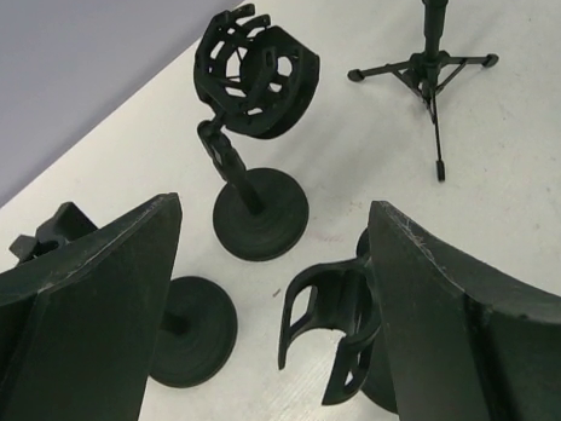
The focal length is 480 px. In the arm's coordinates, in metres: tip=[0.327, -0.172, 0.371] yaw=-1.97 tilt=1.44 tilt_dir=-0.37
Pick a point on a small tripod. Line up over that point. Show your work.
Small tripod: at (417, 73)
Spot straight below the gripper: (359, 366)
Error right in the picture ≈ 0.085 m
Error up in the picture ≈ 0.277 m
Picture right, in the arm's axes = (cos(yaw), sin(yaw)) = (cos(-1.97), sin(-1.97)) = (-0.389, -0.921)
Picture up, in the arm's axes = (-sin(yaw), cos(yaw)) = (0.921, -0.389)
Move = error right * picture right + error up * picture up = 0.085 * (-0.389, -0.921) + 0.277 * (0.921, -0.389) = (0.222, -0.186) m
Target = tip + move = (0.327, -0.172) + (0.222, -0.186) = (0.549, -0.358) m
Length of the move = sqrt(0.222^2 + (-0.186)^2) = 0.290 m
Lined up already (within 0.02 m)? 0.290 >= 0.02, so no
